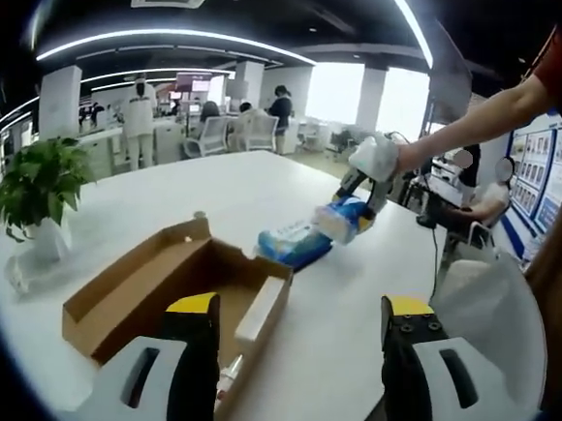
Estimate, in the real 3D scene, the distance from the round white table near (345, 315) to the open cardboard shoe box near (161, 286).
A: 0.19 metres B: 0.31 metres
B: 0.31 metres
Is the round white table near (345, 315) further away from the camera than the open cardboard shoe box near (161, 286)?
A: No B: Yes
B: Yes
Work out how far the spot at pixel (337, 41) is from the camera's viewpoint.
A: 1.92 metres B: 3.38 metres
B: 3.38 metres
